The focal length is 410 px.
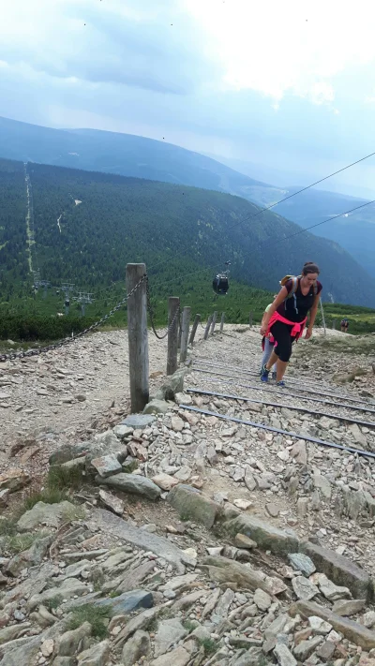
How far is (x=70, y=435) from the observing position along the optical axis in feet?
23.5

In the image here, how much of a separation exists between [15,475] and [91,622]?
10.7 feet

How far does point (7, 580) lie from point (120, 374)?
30.7ft

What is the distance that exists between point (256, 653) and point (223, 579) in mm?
711

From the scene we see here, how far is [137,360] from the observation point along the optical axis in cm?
651

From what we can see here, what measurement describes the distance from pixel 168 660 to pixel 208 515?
1614 millimetres

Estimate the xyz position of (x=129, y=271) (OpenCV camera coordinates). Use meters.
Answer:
(-0.88, -0.94, 6.23)

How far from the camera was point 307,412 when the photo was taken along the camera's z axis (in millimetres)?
7188

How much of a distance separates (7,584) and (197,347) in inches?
663

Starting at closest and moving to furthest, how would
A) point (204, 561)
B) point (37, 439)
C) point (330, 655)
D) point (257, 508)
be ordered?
1. point (330, 655)
2. point (204, 561)
3. point (257, 508)
4. point (37, 439)

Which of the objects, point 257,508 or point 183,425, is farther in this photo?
point 183,425

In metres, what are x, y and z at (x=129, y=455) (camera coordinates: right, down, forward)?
(-0.70, 1.49, 4.96)

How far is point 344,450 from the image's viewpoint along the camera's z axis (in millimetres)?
5938

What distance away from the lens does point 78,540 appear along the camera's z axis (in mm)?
3520

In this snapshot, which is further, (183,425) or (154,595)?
(183,425)

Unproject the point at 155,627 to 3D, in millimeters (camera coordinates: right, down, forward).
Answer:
(-209, 1902, 2643)

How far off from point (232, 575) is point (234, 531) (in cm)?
62

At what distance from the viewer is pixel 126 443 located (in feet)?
17.2

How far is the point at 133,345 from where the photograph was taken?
6.41 meters

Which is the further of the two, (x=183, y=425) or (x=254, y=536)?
(x=183, y=425)

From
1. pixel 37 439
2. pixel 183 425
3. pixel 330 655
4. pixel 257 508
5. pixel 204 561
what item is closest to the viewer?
pixel 330 655

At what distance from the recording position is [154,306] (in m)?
74.1

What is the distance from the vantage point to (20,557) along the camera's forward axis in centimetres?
324
